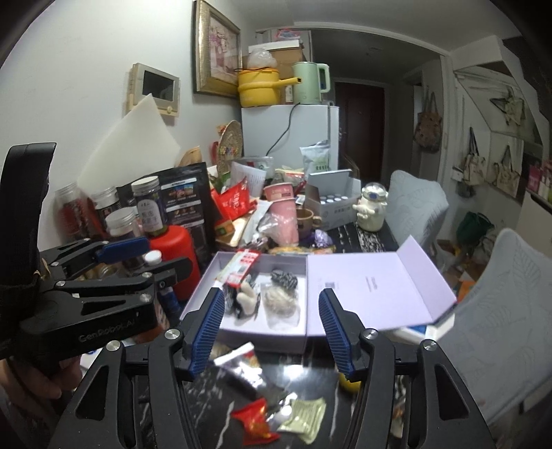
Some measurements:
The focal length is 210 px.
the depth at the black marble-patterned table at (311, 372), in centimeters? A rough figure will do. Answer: 30 cm.
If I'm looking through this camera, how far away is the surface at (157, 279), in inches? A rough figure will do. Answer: 5 in.
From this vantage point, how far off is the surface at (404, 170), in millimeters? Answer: 2733 mm.
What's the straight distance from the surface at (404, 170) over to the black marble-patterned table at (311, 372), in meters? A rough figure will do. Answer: 3.39 m.
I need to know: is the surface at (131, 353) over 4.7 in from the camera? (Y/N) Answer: N.
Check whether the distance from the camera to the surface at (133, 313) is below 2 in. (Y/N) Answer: N.
